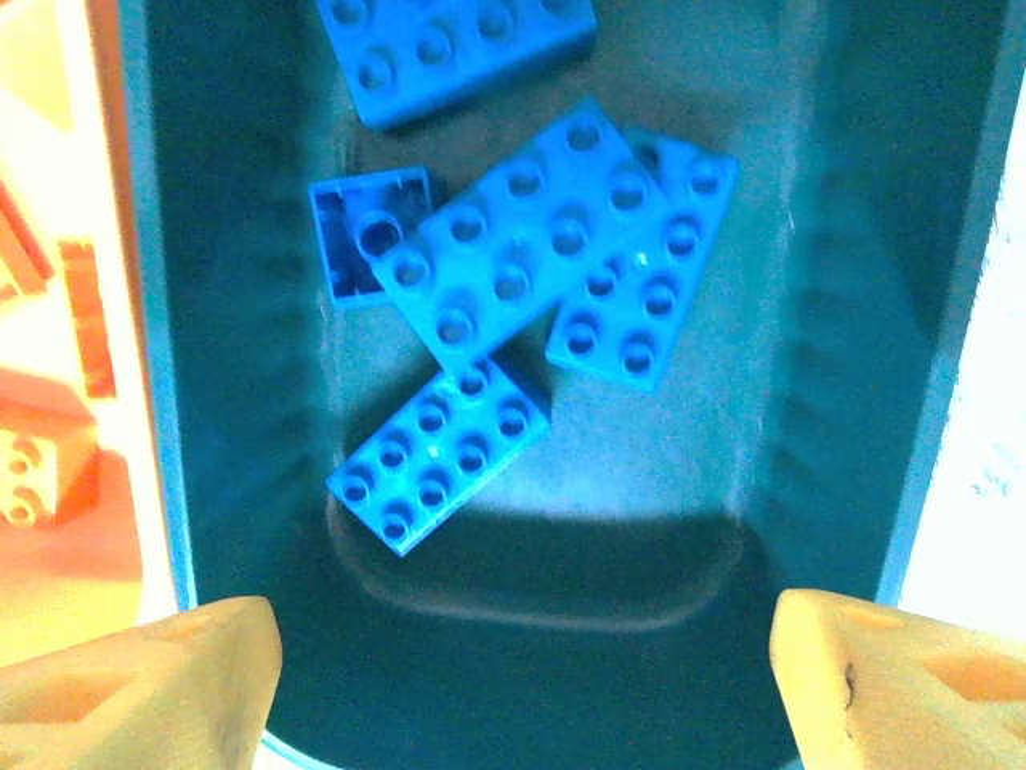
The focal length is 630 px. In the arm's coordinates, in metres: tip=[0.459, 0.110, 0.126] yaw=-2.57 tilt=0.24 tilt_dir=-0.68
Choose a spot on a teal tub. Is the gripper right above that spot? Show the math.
Teal tub: at (209, 417)
Going straight down, the gripper lands at: (544, 444)
Gap right in the picture ~ -0.078 m
Gap up in the picture ~ 0.018 m
Picture right, in the arm's axes = (cos(yaw), sin(yaw)) = (cos(-2.57), sin(-2.57)) = (-0.841, -0.541)
Picture up, in the arm's axes = (-sin(yaw), cos(yaw)) = (0.541, -0.841)
Move = gap right * picture right + gap up * picture up = -0.078 * (-0.841, -0.541) + 0.018 * (0.541, -0.841) = (0.075, 0.027) m
Goal = tip + move = (0.459, 0.110) + (0.075, 0.027) = (0.534, 0.137) m
Distance to move = sqrt(0.075**2 + 0.027**2) = 0.080 m
Lined up (within 0.02 m)? 0.080 >= 0.02, so no
